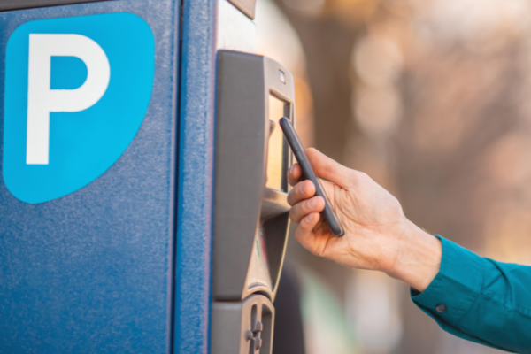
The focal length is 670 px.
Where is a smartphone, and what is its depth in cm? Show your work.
Pixel: (311, 175)
Opposite edges: (281, 118), (342, 235)
Size in the image = √((342 - 281)² + (235 - 118)²) = 132 px
True size ≈ 15.0 cm
Distance = focal length × true size / size in the image = 670 × 15.0 / 132 = 76.1 cm
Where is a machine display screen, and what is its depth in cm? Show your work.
Pixel: (276, 144)
Opposite edges: (275, 188), (277, 98)
Size in the image = √((277 - 275)² + (188 - 98)²) = 90 px
True size ≈ 10.6 cm
Distance = focal length × true size / size in the image = 670 × 10.6 / 90 = 78.9 cm
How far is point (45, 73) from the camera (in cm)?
68.9
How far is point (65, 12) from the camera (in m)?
0.695
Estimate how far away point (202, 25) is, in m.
0.688
